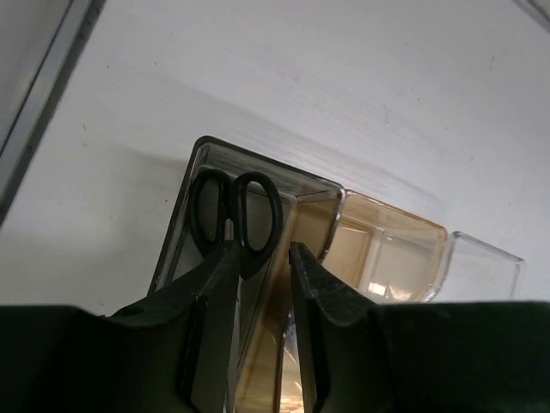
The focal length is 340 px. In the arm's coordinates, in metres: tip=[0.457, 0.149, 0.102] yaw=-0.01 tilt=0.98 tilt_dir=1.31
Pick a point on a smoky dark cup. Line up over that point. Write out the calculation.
Smoky dark cup: pixel (185, 232)
Going straight down, the gripper lands at: (242, 243)
Gap right in the image ≈ -0.028 m
Gap up in the image ≈ 0.006 m
Image right, in the arm's axes = (cos(yaw), sin(yaw)) = (cos(-0.01), sin(-0.01)) = (1.000, -0.010)
Image up, in the arm's axes = (-sin(yaw), cos(yaw)) = (0.010, 1.000)
Move = gap right × image right + gap up × image up = -0.028 × (1.000, -0.010) + 0.006 × (0.010, 1.000) = (-0.028, 0.006) m
Target = tip + move = (0.457, 0.149) + (-0.028, 0.006) = (0.429, 0.155) m
Length of the move = √((-0.028)² + 0.006²) = 0.029 m
Lined up to begin with (within 0.02 m)? 0.029 ≥ 0.02, so no
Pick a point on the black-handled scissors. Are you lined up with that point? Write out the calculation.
Black-handled scissors: pixel (236, 216)
Going straight down, the gripper lands at: (242, 243)
Gap right in the image ≈ -0.003 m
Gap up in the image ≈ 0.015 m
Image right, in the arm's axes = (cos(yaw), sin(yaw)) = (cos(-0.01), sin(-0.01)) = (1.000, -0.010)
Image up, in the arm's axes = (-sin(yaw), cos(yaw)) = (0.010, 1.000)
Move = gap right × image right + gap up × image up = -0.003 × (1.000, -0.010) + 0.015 × (0.010, 1.000) = (-0.003, 0.015) m
Target = tip + move = (0.457, 0.149) + (-0.003, 0.015) = (0.454, 0.164) m
Length of the move = √((-0.003)² + 0.015²) = 0.015 m
Lined up (within 0.02 m)? 0.015 < 0.02, so yes
